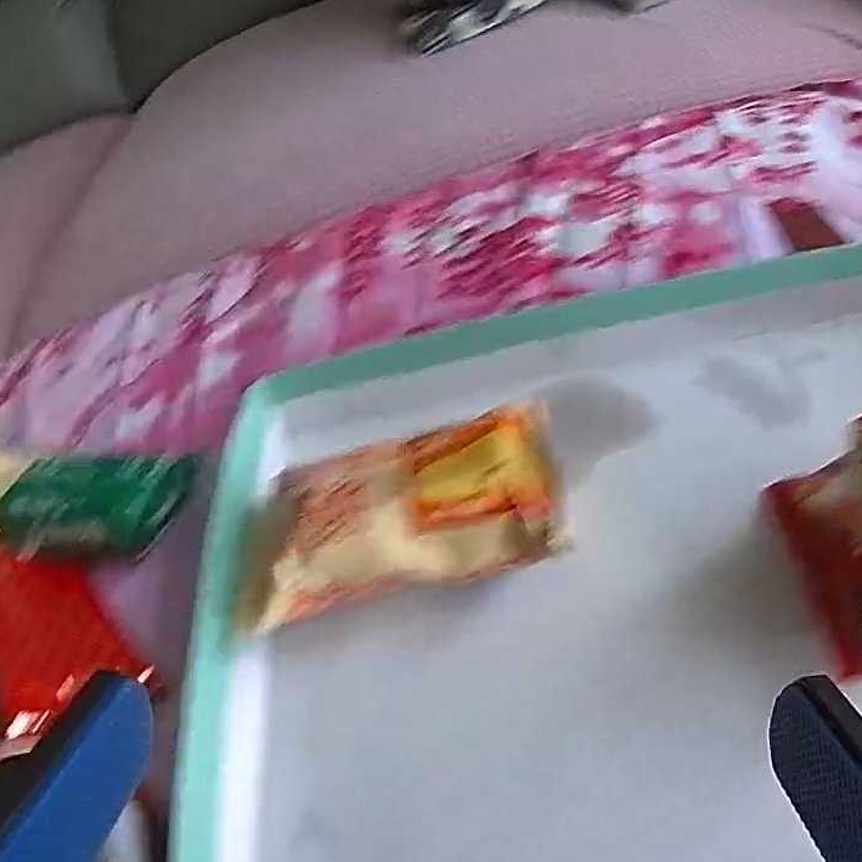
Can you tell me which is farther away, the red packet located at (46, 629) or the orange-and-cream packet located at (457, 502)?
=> The red packet.
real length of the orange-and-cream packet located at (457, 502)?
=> 3.2 inches.
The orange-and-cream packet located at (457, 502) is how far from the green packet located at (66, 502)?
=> 6.2 inches.
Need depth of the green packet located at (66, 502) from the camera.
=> 10.0 inches.
